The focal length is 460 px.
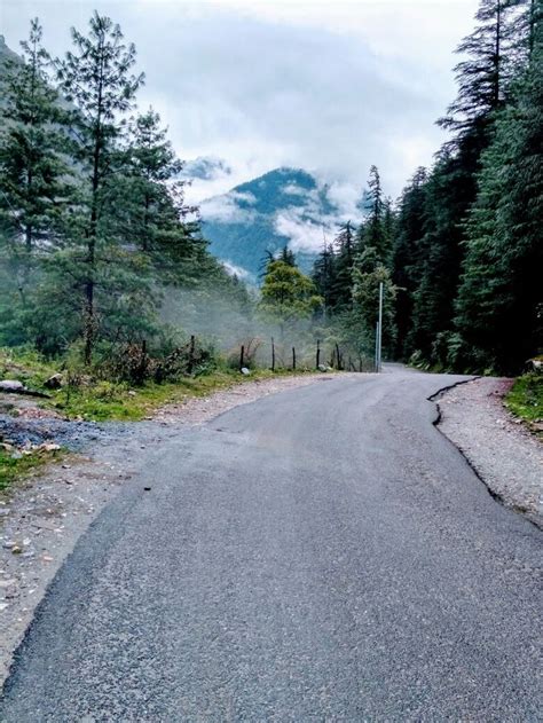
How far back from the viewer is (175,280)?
22.2 metres

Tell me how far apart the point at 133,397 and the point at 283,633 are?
7913mm

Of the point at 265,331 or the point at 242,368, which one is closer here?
the point at 242,368

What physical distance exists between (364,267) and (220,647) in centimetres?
4669

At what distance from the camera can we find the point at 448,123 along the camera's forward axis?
27.7 meters

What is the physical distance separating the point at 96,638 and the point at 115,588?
50 cm

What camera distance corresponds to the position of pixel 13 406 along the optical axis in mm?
7723

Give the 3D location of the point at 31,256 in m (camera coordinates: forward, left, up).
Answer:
(16.55, 8.71, 3.83)

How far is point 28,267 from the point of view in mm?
17312

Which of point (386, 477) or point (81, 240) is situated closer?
point (386, 477)

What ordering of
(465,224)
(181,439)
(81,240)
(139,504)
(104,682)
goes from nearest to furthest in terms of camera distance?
(104,682)
(139,504)
(181,439)
(81,240)
(465,224)

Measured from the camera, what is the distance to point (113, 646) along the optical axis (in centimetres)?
245

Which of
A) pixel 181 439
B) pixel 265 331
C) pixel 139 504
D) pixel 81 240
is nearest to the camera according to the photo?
pixel 139 504

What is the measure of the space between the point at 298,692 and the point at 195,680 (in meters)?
0.51

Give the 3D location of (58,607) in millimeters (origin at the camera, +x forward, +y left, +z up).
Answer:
(2748, 1281, -1485)

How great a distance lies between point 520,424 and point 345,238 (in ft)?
176

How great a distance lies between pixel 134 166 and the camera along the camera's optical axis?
54.6 ft

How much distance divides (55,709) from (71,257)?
49.1 feet

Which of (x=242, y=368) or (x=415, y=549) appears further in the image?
(x=242, y=368)

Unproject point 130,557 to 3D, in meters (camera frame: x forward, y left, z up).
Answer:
(3.40, 1.06, -1.46)

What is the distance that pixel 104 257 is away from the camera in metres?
16.4

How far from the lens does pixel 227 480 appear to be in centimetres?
517

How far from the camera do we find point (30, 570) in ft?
10.4
